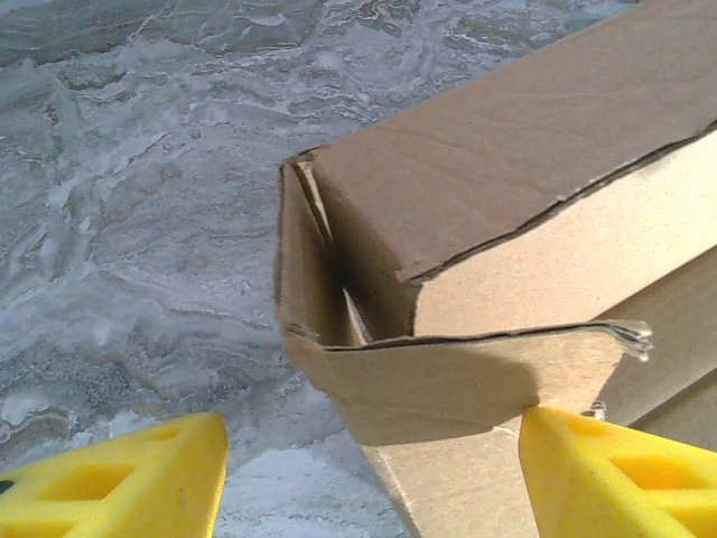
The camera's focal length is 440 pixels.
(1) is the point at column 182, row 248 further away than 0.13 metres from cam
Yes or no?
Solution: yes
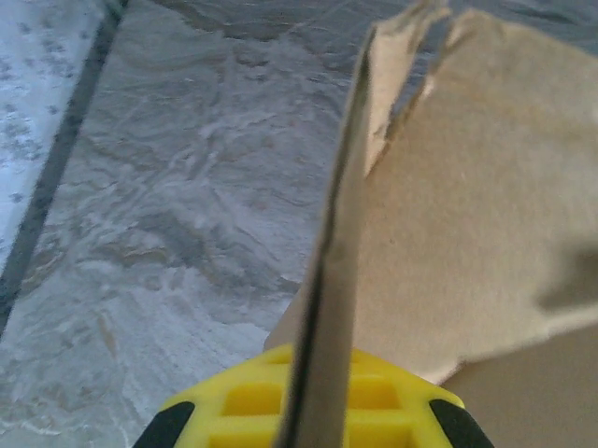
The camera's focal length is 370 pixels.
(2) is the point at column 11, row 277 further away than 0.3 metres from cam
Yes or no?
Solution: yes
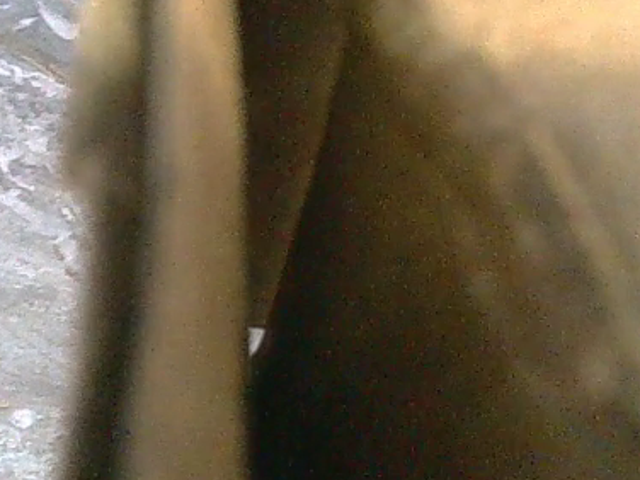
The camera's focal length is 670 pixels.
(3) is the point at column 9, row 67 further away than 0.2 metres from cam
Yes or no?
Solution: yes
